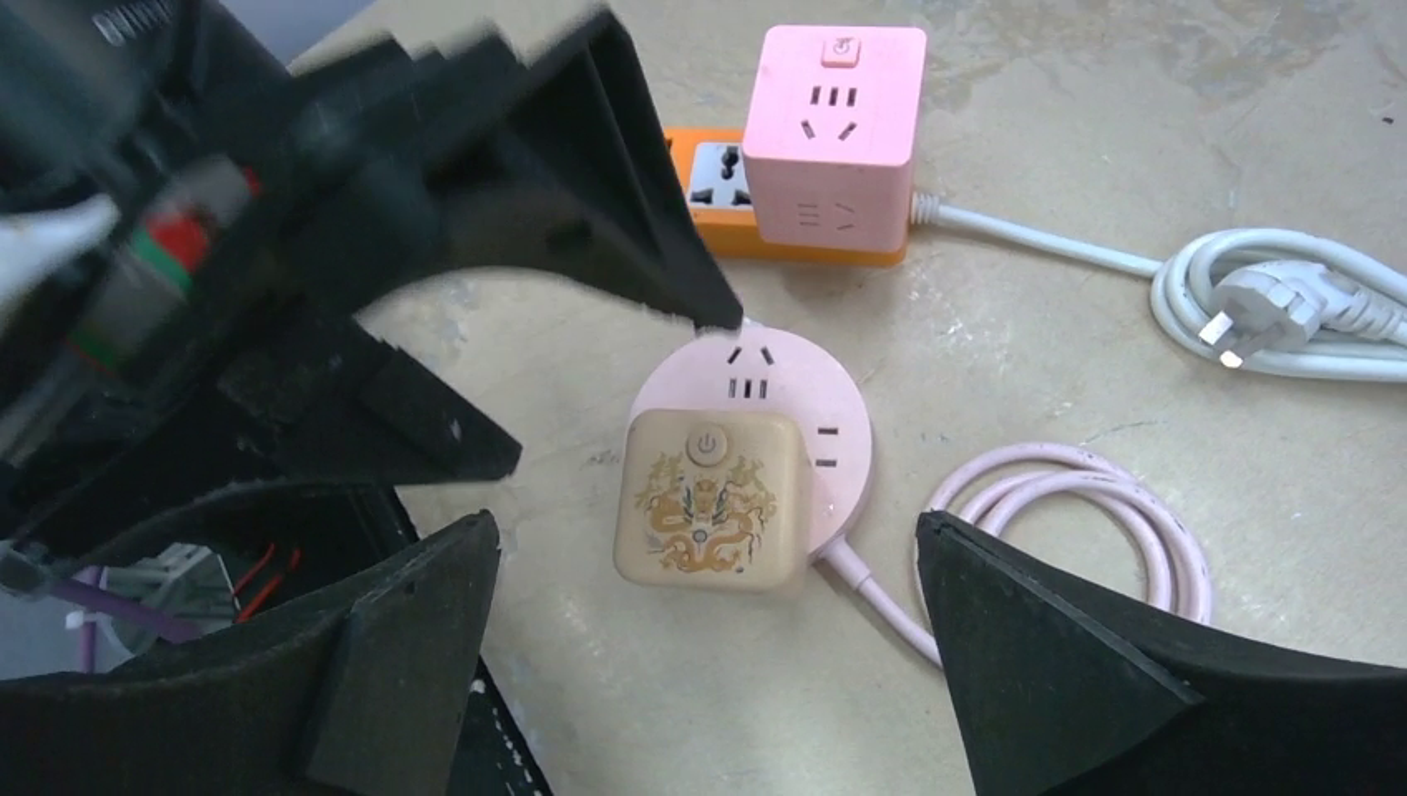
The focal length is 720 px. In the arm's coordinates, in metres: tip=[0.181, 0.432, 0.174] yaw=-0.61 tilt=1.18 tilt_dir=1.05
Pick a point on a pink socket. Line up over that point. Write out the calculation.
Pink socket: pixel (830, 415)
Going straight down, the gripper lands at: (758, 579)
Offset right in the image ≈ 0.022 m
Offset up in the image ≈ 0.070 m
Image right, in the arm's axes = (cos(yaw), sin(yaw)) = (cos(-0.61), sin(-0.61)) = (0.820, -0.573)
Image up, in the arm's axes = (-sin(yaw), cos(yaw)) = (0.573, 0.820)
Move = offset right × image right + offset up × image up = 0.022 × (0.820, -0.573) + 0.070 × (0.573, 0.820) = (0.058, 0.045) m
New position = tip + move = (0.181, 0.432) + (0.058, 0.045) = (0.239, 0.477) m
Distance to move = √(0.058² + 0.045²) = 0.073 m
Already lined up (within 0.02 m)? 0.073 ≥ 0.02, so no
